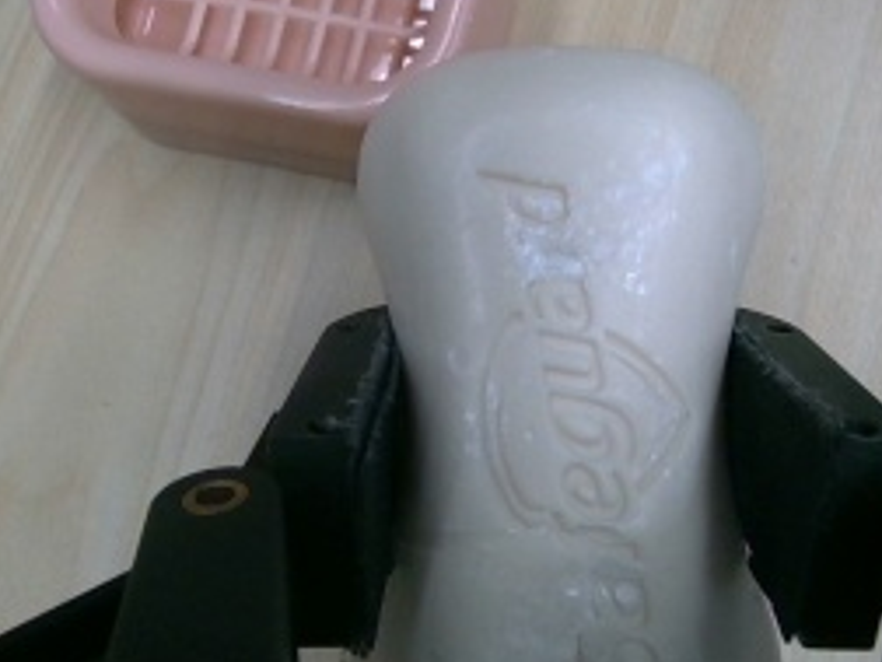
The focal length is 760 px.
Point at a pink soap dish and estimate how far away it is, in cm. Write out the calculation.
Position in the image: (246, 12)
Opposite edges: (43, 36), (502, 36)
Apparent size = 502 - 43 = 459 px
Real size ≈ 8.7 cm
Distance = focal length × real size / apparent size = 760 × 8.7 / 459 = 14.4 cm
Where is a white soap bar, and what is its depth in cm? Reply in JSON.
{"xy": [558, 180], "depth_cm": 7.7}
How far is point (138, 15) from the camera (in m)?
0.155
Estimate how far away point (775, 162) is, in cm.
16.1
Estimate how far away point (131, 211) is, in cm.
16.8
